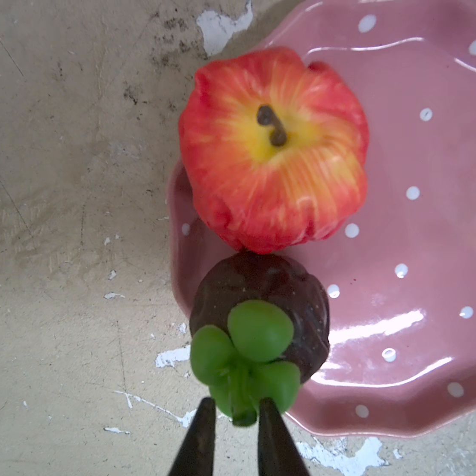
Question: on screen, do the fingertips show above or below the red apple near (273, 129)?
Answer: below

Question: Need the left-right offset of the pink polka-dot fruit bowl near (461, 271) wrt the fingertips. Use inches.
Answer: right by 4.5 in

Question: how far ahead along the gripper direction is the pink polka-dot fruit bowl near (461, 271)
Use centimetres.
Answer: 6.3 cm

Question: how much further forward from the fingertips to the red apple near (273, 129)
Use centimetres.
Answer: 2.8 cm

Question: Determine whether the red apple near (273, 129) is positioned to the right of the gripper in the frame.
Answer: yes

